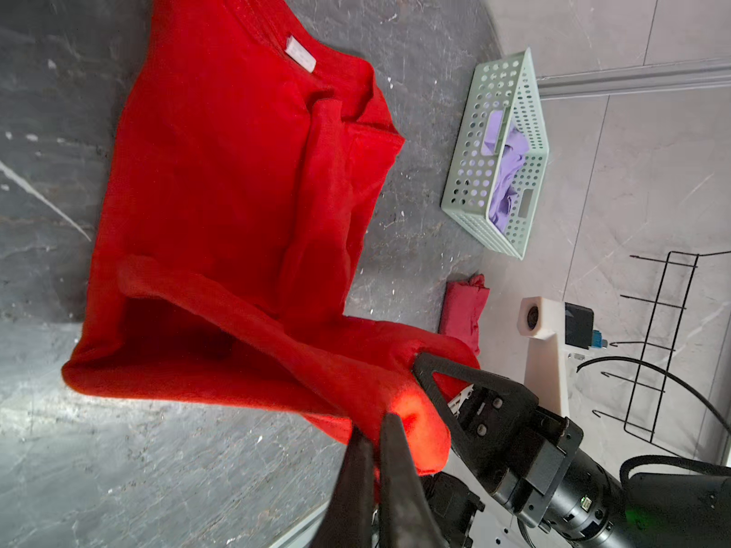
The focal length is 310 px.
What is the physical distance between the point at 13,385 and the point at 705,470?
38.7cm

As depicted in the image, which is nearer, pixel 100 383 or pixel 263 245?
pixel 100 383

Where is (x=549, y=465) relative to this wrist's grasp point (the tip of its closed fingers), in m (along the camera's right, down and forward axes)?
(0.105, 0.058, 0.084)

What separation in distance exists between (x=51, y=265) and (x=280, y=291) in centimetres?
13.4

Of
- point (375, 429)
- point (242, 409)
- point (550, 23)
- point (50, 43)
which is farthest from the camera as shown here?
point (550, 23)

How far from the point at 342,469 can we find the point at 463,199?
449mm

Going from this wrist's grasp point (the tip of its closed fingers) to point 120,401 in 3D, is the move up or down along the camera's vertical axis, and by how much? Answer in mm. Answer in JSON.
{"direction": "down", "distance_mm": 29}

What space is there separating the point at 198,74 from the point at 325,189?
11.4 centimetres

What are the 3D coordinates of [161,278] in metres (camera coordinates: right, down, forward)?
(-0.108, 0.002, 0.169)

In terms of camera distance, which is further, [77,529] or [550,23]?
[550,23]

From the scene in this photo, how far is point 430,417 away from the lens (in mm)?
128

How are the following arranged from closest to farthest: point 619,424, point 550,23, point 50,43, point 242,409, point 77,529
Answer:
1. point 50,43
2. point 77,529
3. point 242,409
4. point 550,23
5. point 619,424

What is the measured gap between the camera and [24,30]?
14.3cm

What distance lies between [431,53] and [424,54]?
0.058 ft

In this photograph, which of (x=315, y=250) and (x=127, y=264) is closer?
(x=127, y=264)

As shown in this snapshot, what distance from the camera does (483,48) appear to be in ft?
1.632

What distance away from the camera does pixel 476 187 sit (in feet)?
1.489

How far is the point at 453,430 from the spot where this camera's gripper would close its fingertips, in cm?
13.3

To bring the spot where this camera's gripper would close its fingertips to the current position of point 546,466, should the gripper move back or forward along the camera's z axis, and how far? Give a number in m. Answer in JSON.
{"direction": "forward", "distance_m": 0.084}

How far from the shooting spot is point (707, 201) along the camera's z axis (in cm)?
52.5

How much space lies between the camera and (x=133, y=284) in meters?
0.169

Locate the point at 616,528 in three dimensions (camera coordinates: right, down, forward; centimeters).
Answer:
(16.5, 15.6, 20.1)

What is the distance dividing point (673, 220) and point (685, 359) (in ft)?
0.790

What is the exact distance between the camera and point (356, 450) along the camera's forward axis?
8.0cm

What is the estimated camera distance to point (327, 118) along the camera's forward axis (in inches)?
10.35

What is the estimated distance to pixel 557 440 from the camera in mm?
183

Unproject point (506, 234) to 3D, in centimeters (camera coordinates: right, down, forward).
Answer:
(33.6, -8.8, 71.0)
